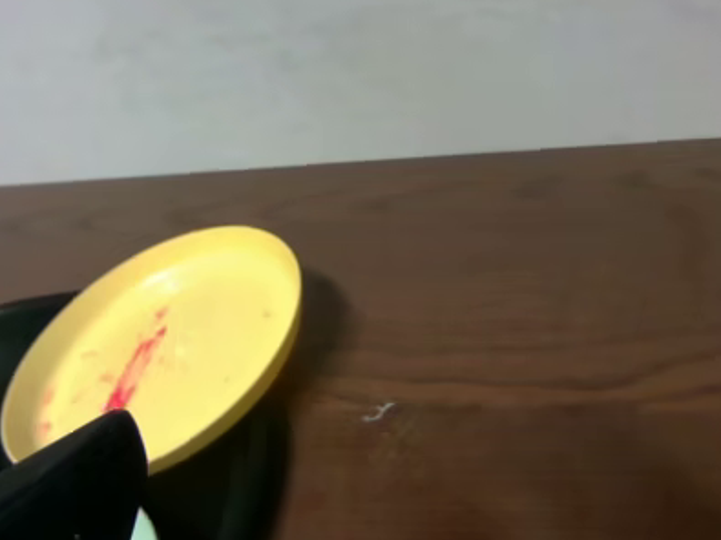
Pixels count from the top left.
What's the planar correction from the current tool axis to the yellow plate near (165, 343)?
It's 16.2 cm to the left and 14.8 cm down in the gripper's frame.
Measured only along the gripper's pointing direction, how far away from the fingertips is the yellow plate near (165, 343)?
Looks like 23.8 cm.
